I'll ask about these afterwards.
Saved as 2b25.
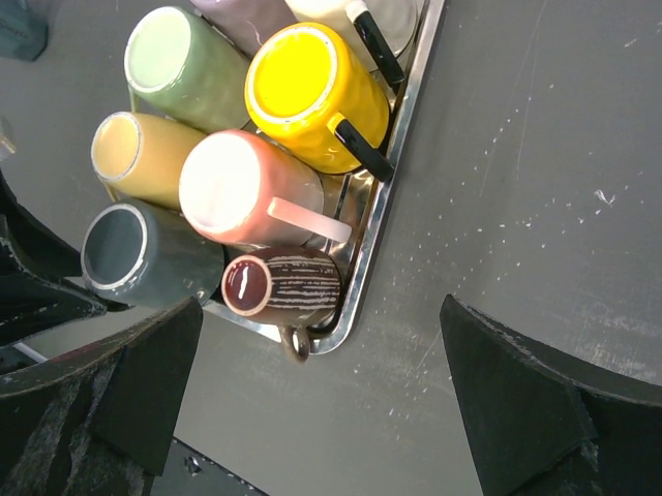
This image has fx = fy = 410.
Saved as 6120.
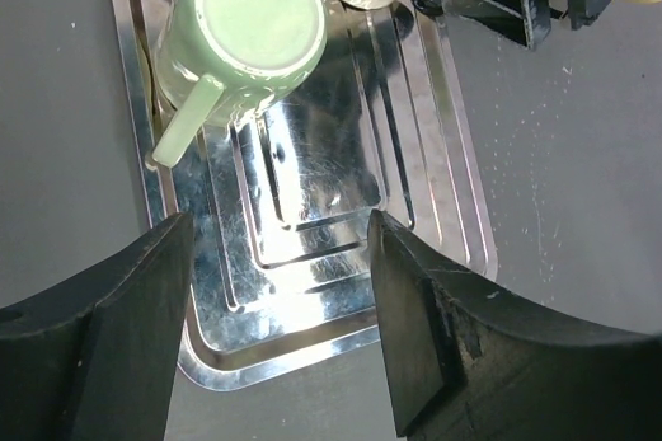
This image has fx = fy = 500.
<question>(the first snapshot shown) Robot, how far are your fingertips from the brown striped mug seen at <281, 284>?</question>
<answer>12.9 cm</answer>
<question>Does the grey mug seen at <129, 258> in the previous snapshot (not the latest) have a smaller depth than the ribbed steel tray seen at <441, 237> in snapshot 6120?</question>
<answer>yes</answer>
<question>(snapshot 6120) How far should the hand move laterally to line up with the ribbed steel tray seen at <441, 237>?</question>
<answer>12.7 cm to the right</answer>
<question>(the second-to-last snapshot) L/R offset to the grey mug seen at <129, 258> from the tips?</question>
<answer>15.2 cm to the left</answer>
